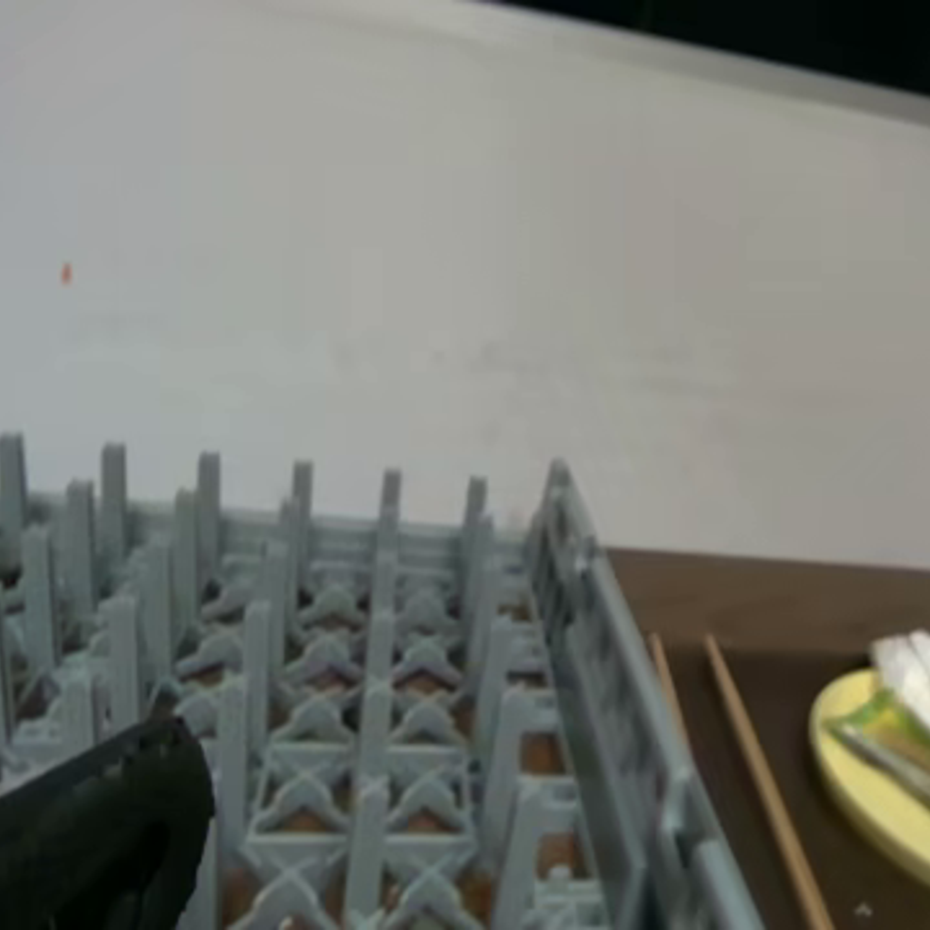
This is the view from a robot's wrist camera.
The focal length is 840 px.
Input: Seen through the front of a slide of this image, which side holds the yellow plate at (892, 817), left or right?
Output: right
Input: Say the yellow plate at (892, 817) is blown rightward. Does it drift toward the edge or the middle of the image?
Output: the edge
